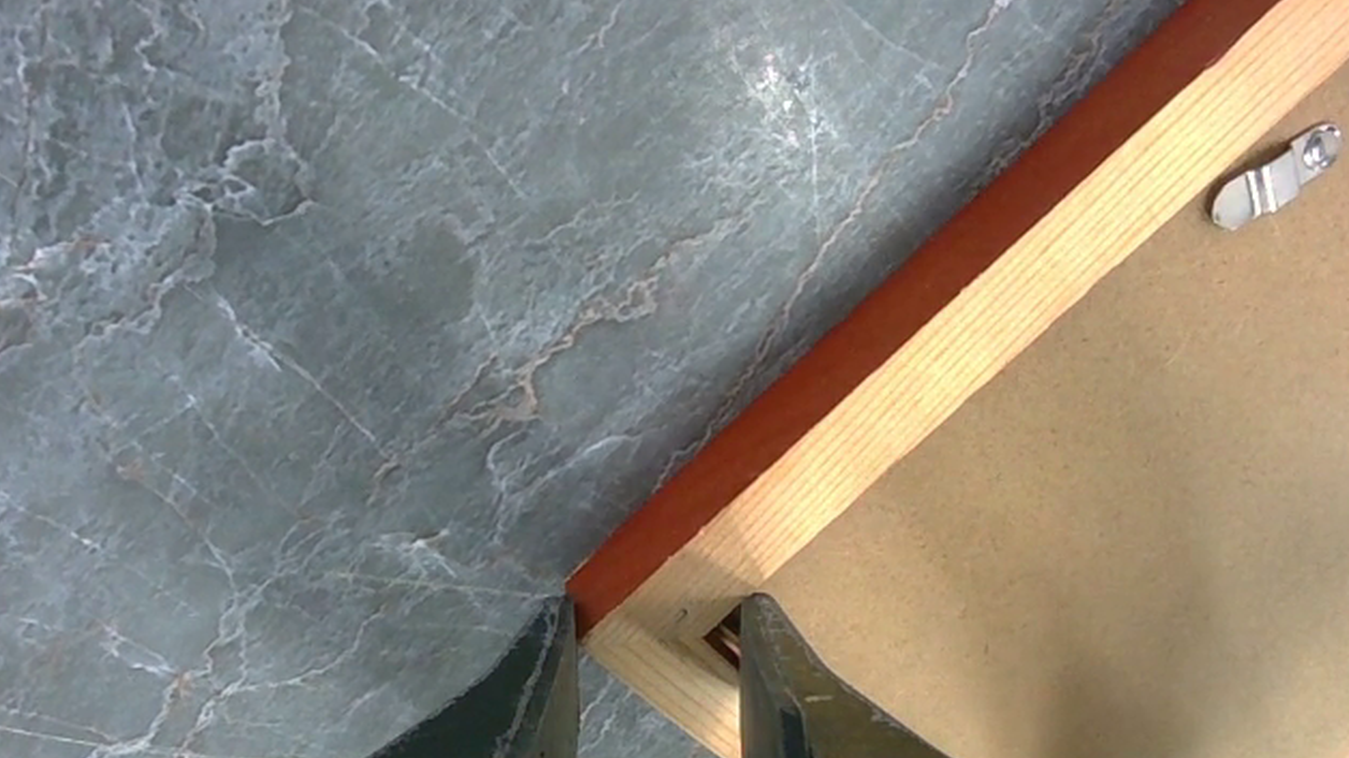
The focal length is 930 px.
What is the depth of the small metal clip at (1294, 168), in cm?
14.9
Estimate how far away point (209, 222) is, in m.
0.120
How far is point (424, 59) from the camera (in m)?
0.117
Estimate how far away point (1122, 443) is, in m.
0.160
